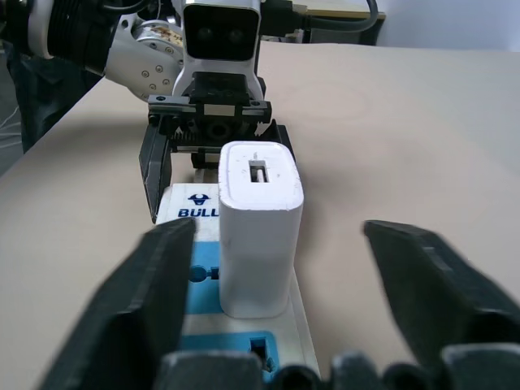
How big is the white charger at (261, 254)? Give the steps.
Real span: about 6.4 cm
Endpoints: (261, 141), (261, 318)
Span in pixels = 318 - 141 = 177 px
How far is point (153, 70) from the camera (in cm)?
25.4
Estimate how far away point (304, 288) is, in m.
0.165
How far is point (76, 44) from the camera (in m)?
0.237
